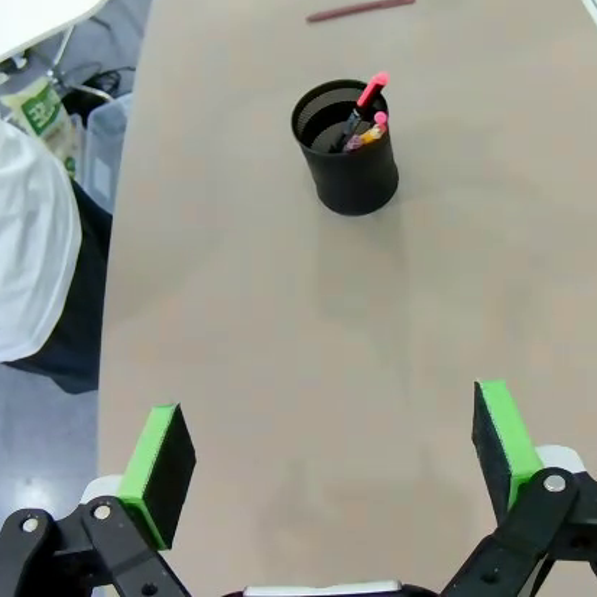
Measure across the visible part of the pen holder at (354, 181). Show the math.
True size ≈ 12.5 cm
Edges: (324, 84), (373, 210)
Apparent size = sqrt((373 - 324)^2 + (210 - 84)^2) = 135 px
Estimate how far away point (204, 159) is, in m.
0.568
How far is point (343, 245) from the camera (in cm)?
48.8
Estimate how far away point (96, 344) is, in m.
0.744
